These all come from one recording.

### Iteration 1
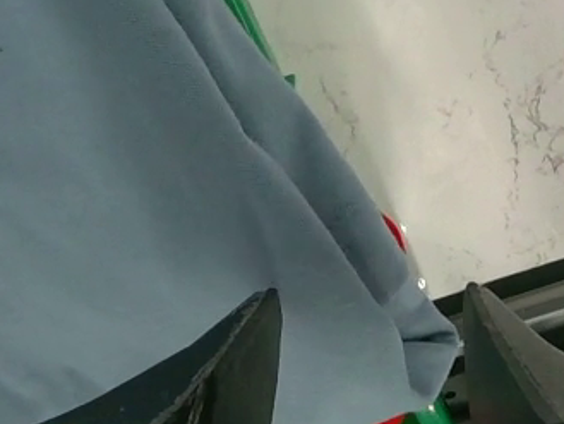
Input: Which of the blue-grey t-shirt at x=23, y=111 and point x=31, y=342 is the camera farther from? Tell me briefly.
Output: point x=31, y=342
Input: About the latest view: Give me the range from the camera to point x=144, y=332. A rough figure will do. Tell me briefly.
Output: Depth: 20 centimeters.
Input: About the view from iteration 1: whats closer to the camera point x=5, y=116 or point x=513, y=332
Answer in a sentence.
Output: Point x=513, y=332 is closer.

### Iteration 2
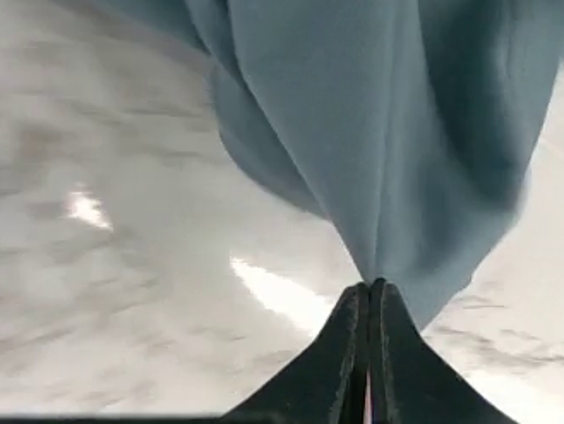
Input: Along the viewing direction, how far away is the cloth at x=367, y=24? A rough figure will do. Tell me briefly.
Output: Approximately 23 centimeters.

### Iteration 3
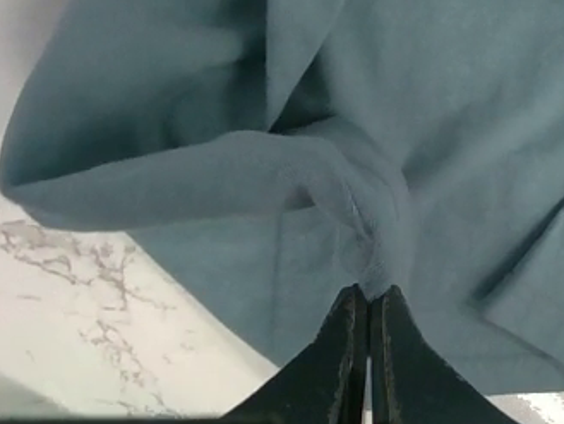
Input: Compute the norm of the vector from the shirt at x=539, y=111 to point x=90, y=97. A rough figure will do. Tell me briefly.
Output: About 16 centimeters, straight-line.

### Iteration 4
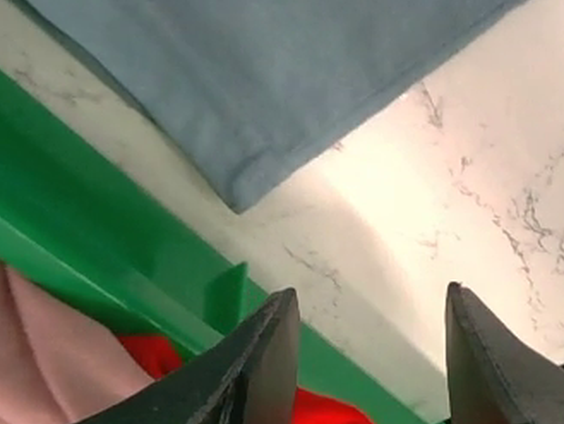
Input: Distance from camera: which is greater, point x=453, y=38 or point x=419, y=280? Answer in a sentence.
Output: Point x=419, y=280 is the farther one.
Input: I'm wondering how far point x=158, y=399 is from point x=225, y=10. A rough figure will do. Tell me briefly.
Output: Around 12 centimeters.

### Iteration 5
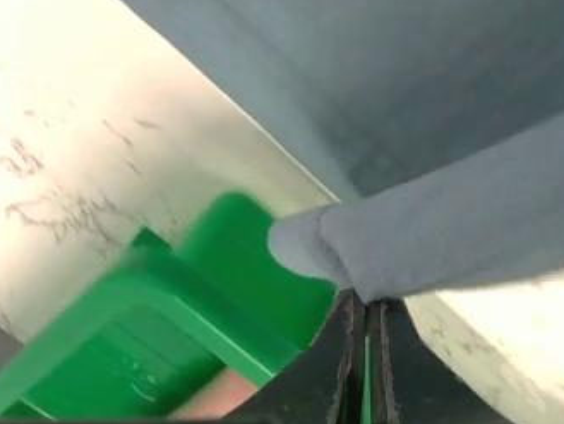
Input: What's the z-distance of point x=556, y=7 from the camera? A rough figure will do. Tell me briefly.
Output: 16 centimeters or so.
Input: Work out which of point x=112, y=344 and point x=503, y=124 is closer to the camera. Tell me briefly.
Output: Closer: point x=503, y=124
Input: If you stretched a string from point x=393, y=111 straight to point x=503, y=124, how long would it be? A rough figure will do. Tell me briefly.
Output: Somewhere around 3 centimeters.
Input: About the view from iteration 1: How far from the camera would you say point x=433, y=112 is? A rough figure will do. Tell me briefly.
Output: Somewhere near 26 centimeters.
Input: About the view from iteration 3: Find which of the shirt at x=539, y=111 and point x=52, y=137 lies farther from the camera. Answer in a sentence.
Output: The shirt at x=539, y=111 is more distant.
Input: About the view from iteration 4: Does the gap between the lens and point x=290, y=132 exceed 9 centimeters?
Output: Yep.
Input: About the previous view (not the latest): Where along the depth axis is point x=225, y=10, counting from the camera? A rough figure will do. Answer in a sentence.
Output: Its depth is about 18 centimeters.
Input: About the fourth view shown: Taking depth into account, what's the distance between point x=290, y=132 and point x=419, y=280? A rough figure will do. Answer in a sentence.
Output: It comes to 8 centimeters.
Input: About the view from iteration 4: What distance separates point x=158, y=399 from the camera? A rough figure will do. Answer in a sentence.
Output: That's 9 centimeters.
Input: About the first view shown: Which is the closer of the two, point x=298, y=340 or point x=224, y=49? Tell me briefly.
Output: Point x=224, y=49, it seems.
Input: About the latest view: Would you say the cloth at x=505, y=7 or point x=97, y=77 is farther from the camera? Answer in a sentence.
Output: Point x=97, y=77 is more distant.
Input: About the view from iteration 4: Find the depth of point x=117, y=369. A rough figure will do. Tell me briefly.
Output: Estimated at 15 centimeters.
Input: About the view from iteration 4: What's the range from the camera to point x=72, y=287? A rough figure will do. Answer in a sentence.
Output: It's roughly 15 centimeters from the lens.
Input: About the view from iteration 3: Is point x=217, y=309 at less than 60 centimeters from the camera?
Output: Yep.
